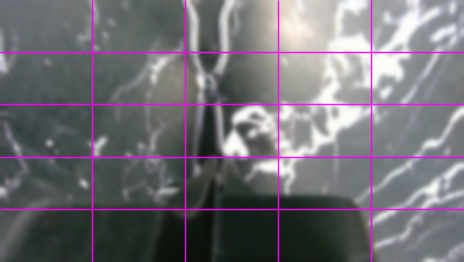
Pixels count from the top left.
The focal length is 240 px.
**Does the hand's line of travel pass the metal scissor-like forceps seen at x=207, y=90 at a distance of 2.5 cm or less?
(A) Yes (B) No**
(B) No

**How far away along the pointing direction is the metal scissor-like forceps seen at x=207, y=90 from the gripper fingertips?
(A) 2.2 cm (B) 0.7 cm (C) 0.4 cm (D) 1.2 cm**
(A) 2.2 cm

